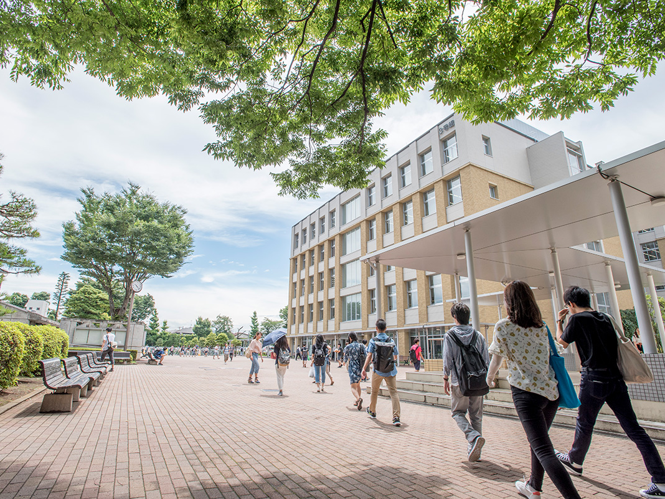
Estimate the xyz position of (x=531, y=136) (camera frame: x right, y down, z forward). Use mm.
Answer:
(18336, -10457, 34731)

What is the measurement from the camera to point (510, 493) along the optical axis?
10.6 feet

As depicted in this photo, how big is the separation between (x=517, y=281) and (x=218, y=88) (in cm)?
504

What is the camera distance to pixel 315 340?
40.5 ft

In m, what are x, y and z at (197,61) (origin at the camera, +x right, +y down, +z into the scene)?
(-1.95, -2.71, 5.31)

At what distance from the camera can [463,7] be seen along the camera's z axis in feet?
16.7

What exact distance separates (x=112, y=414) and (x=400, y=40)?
25.4ft

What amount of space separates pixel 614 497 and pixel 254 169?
6182mm

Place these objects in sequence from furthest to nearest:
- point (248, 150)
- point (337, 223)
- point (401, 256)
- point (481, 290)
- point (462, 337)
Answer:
point (337, 223)
point (481, 290)
point (401, 256)
point (248, 150)
point (462, 337)

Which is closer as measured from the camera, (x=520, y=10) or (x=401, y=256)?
(x=520, y=10)

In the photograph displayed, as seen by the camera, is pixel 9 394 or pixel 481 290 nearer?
pixel 9 394

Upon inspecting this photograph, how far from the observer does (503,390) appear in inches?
312

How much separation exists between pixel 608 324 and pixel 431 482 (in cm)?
221

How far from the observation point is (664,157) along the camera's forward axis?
600 centimetres

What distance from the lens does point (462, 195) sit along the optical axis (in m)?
26.2

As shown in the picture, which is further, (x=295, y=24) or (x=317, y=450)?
(x=295, y=24)

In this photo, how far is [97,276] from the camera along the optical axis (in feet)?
88.7

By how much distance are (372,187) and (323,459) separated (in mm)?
33028

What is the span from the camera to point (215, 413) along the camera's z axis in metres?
6.85

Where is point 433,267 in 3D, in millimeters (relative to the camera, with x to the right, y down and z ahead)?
(3787, 682, 14109)

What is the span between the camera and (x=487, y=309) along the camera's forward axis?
24.9 m

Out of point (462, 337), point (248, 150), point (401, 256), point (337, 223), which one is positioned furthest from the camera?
point (337, 223)

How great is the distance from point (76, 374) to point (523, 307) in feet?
30.3
